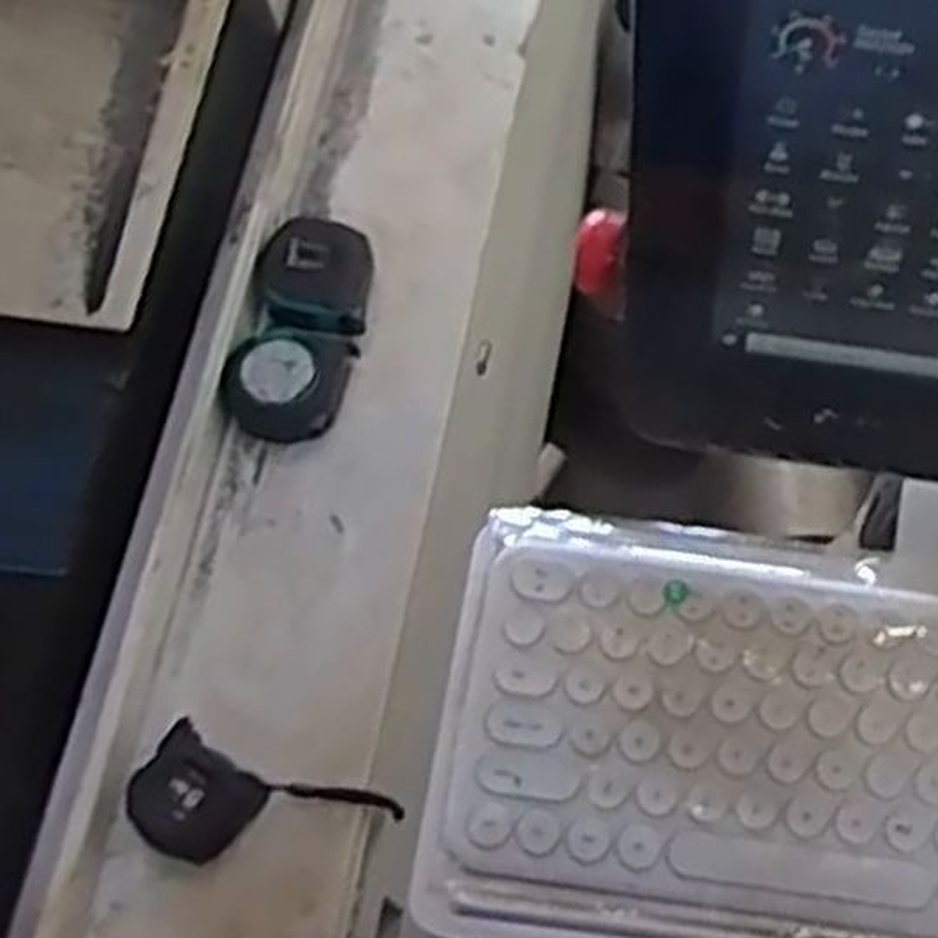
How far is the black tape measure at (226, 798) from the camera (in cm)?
81.8
